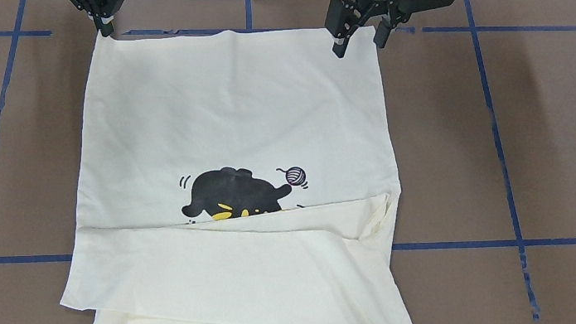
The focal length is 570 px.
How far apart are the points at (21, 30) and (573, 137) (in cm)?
93.7
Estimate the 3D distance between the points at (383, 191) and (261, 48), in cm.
32.6
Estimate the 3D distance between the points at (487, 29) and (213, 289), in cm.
66.2
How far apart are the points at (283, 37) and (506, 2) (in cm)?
42.8
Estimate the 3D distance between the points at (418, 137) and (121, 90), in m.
0.49
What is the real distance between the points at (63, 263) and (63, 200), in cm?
9.7
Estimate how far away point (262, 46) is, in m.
0.98
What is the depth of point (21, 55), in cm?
95.4
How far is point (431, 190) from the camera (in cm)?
88.8
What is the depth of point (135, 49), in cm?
96.7
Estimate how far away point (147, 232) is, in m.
0.82
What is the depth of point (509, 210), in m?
0.88
